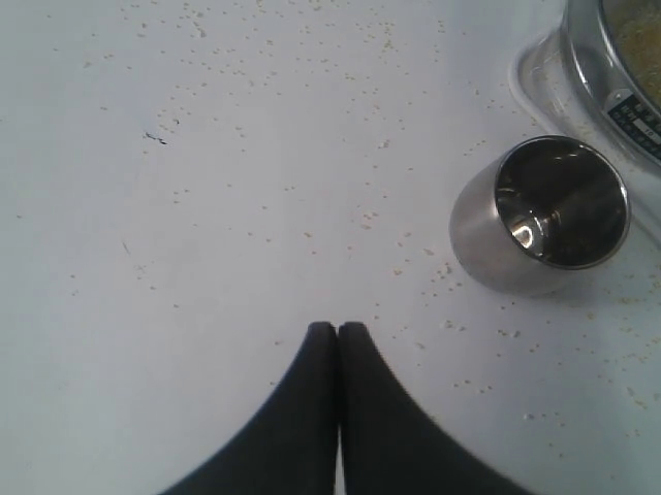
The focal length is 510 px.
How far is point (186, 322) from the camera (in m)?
0.280
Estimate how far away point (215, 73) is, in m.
0.328
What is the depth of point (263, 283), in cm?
29.1
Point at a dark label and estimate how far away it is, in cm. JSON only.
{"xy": [632, 118], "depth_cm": 30.0}
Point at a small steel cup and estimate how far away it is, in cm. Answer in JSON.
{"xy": [542, 216], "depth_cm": 29.7}
